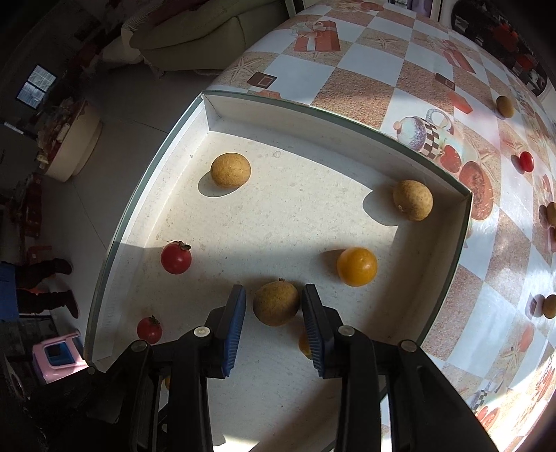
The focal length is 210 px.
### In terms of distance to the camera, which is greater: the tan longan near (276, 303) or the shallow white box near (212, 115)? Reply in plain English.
Of the tan longan near (276, 303) and the shallow white box near (212, 115), the one sitting further away is the shallow white box.

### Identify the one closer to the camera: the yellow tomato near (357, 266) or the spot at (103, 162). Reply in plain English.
Of the spot at (103, 162) and the yellow tomato near (357, 266), the one nearer the lens is the yellow tomato near (357, 266).

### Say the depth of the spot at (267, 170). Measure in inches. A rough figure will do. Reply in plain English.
The spot at (267, 170) sits 6 inches from the camera.

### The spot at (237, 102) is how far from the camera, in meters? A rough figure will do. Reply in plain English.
In this image, the depth of the spot at (237, 102) is roughly 0.14 meters.

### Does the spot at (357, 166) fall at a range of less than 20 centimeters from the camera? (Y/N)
Y

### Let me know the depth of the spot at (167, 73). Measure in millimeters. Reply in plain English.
The z-distance from the camera to the spot at (167, 73) is 1135 millimeters.

